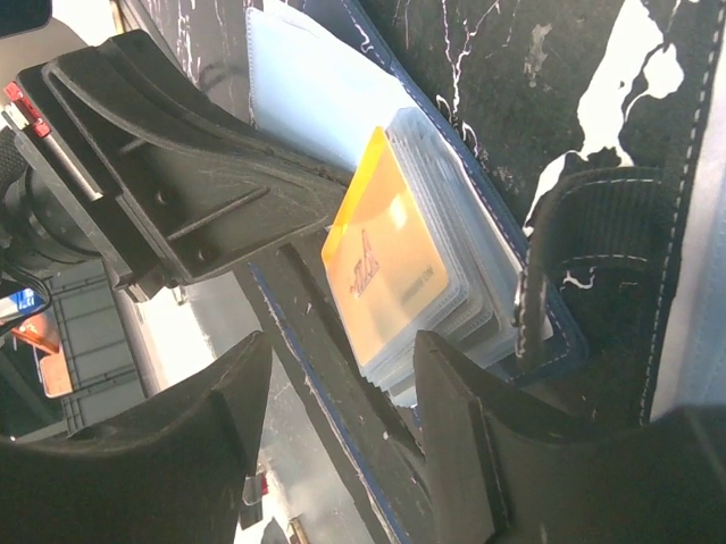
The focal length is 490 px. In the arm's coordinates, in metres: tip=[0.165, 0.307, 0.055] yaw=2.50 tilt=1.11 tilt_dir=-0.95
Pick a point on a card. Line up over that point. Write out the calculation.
Card: at (390, 260)
Spot straight below the gripper: (400, 318)
Offset right in the image ~ -0.010 m
Offset up in the image ~ 0.016 m
Image right, in the arm's axes = (cos(yaw), sin(yaw)) = (cos(2.50), sin(2.50)) = (-0.801, 0.598)
Image up, in the arm's axes = (-sin(yaw), cos(yaw)) = (-0.598, -0.801)
Move = offset right * image right + offset up * image up = -0.010 * (-0.801, 0.598) + 0.016 * (-0.598, -0.801) = (-0.002, -0.019) m
New position = tip + move = (0.165, 0.307) + (-0.002, -0.019) = (0.163, 0.288) m
Distance to move = sqrt((-0.002)**2 + (-0.019)**2) = 0.019 m
Lined up already (within 0.02 m)? 0.019 < 0.02, so yes
